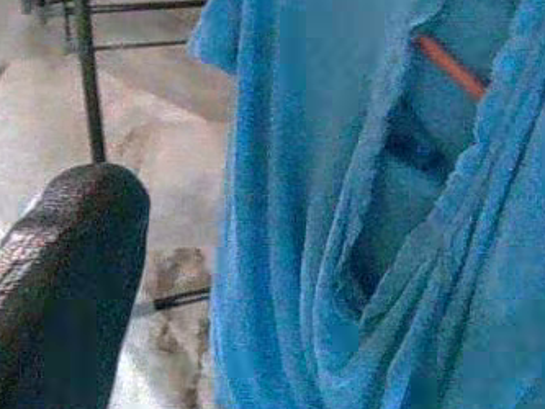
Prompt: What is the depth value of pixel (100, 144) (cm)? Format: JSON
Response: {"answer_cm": 77.0}

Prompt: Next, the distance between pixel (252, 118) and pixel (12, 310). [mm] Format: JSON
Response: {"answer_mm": 441}

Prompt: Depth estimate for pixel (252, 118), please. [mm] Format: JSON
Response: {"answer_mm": 502}

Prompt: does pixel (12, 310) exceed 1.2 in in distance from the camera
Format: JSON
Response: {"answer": true}

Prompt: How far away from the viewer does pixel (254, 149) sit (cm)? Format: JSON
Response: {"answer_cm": 51.4}

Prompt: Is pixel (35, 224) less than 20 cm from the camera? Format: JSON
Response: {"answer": true}

